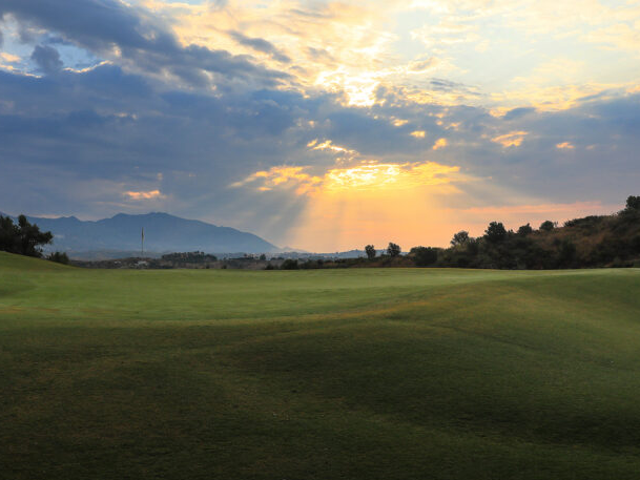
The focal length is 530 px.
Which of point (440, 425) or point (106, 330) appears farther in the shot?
point (106, 330)

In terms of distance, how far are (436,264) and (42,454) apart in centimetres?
6470

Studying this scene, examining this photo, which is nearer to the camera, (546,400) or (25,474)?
(25,474)

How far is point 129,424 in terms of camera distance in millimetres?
8092

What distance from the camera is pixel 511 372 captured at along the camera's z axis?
1144cm

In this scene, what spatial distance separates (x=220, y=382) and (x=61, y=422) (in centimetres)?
289

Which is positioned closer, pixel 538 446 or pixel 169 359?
pixel 538 446

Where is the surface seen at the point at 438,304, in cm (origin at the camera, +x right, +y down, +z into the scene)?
(361, 197, 1730)

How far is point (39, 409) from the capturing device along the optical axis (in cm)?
840

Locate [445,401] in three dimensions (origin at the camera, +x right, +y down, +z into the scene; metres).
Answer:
(2.12, 2.81, 9.78)

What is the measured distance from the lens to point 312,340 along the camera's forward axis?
12533 mm

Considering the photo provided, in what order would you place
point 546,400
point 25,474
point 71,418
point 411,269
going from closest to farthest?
point 25,474, point 71,418, point 546,400, point 411,269

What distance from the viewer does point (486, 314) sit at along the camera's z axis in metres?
16.2

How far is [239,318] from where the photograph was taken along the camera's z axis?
15.7 meters

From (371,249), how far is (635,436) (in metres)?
67.3

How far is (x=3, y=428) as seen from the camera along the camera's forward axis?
7757mm

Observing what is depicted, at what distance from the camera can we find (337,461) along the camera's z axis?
755cm

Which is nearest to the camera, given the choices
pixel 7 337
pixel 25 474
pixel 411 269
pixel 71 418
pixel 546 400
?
pixel 25 474

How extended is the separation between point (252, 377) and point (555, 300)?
13.7 metres

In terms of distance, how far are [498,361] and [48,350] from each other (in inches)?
385

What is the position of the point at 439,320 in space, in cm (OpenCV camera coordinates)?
(316, 217, 1504)

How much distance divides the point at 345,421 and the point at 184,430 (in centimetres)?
257

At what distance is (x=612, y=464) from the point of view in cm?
810
